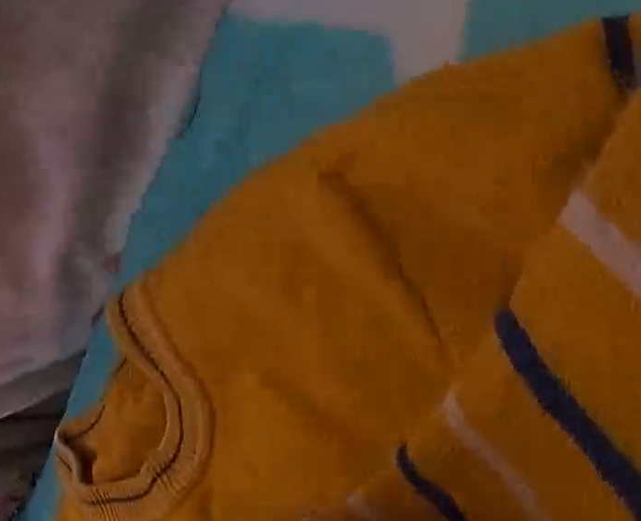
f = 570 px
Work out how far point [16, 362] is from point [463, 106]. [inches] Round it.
It comes to 9 in.
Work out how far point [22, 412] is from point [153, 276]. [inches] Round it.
It comes to 12 in.
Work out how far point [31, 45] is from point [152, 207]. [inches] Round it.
It comes to 3 in.
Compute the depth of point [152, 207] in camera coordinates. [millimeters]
202 mm, roughly.
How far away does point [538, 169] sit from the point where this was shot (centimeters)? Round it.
That's 9 cm.
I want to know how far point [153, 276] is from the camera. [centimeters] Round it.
Somewhere near 18 cm.
